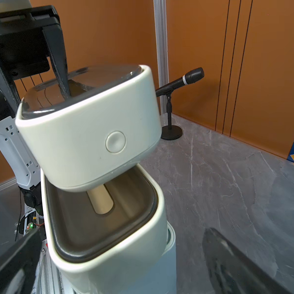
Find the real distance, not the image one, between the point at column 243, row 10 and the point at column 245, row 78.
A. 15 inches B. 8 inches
B
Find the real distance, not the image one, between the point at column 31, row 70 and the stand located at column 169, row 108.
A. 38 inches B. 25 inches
B
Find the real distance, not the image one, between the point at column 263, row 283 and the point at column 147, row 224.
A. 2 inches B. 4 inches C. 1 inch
B
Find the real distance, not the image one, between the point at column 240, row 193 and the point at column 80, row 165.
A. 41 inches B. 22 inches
B
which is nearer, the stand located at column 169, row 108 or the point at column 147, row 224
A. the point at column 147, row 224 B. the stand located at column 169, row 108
A
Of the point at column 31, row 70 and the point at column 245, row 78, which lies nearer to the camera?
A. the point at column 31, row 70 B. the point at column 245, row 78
A
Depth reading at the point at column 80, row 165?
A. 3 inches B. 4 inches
B
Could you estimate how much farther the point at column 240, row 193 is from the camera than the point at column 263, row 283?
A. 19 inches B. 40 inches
A
